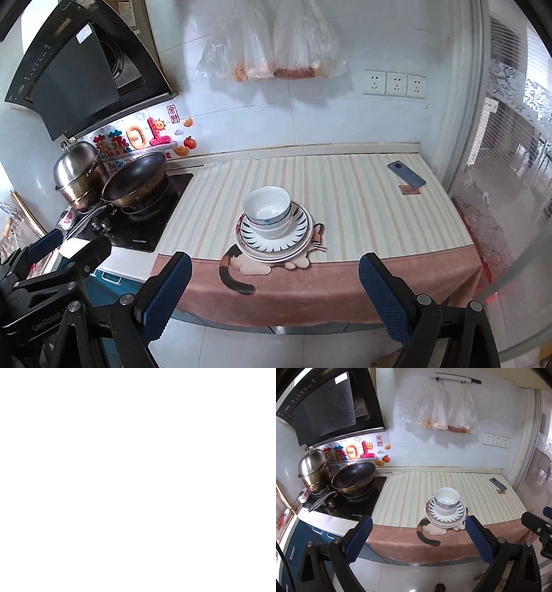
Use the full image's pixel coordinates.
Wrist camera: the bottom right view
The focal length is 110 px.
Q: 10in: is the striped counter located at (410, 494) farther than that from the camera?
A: Yes
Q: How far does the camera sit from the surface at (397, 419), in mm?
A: 638mm
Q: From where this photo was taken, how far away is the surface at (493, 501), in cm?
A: 55.4cm
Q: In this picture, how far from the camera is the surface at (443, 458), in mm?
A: 773mm
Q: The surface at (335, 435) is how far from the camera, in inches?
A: 24.5in
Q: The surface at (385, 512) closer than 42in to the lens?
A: Yes
